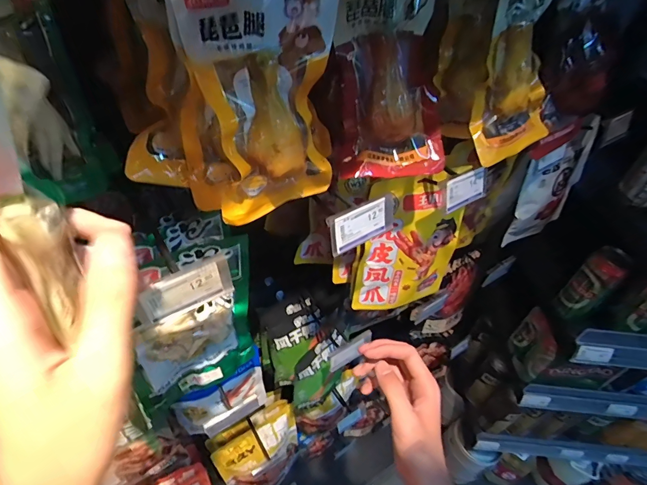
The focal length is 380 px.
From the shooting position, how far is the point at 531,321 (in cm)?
88.6

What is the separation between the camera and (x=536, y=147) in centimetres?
49.4

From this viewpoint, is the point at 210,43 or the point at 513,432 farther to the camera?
the point at 513,432

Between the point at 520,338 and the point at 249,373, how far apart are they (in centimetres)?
64.6

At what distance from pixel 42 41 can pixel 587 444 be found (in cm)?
148.7

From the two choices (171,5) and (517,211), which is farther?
(517,211)

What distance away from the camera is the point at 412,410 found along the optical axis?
1.220 ft

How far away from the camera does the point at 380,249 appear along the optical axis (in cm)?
56.5

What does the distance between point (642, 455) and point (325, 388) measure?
1.032m

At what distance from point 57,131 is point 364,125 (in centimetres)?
28.4

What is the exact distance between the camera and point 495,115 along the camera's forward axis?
1.475 ft

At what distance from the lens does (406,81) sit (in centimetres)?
37.8

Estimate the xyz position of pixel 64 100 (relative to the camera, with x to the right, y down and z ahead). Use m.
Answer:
(-0.228, -0.126, 0.334)

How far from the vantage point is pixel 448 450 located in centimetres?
135.1

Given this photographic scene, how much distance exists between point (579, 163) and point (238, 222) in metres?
0.682

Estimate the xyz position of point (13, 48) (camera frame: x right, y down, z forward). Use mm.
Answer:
(-234, -147, 287)

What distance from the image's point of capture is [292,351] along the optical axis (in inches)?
29.79

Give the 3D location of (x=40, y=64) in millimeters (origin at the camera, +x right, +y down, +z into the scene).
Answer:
(-229, -144, 307)

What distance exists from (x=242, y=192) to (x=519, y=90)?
1.054 feet

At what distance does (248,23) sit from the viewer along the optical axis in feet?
0.858

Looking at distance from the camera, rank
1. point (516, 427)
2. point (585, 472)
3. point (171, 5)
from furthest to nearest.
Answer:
point (585, 472) → point (516, 427) → point (171, 5)

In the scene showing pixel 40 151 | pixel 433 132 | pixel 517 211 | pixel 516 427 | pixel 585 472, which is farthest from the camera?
pixel 585 472
